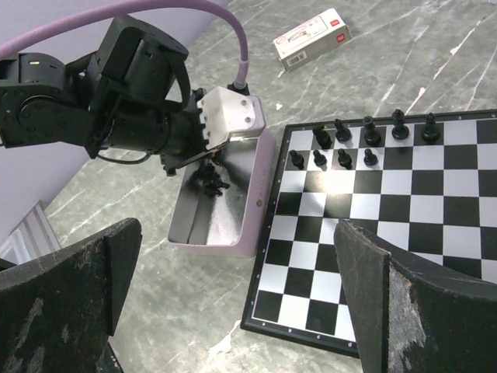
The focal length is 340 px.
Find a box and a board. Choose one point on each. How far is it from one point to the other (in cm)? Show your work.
Box: at (322, 33), depth ≈ 52.6 cm
Board: at (443, 198), depth ≈ 35.3 cm
Gap across the image ≈ 26.8 cm
Depth gap = 52.6 − 35.3 = 17.3 cm
Straight-line distance = √(gap across the image² + depth gap²) = √(26.8² + 17.3²) = 31.9 cm
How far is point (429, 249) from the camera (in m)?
0.337
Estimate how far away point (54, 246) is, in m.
0.629
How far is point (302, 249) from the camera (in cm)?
39.7
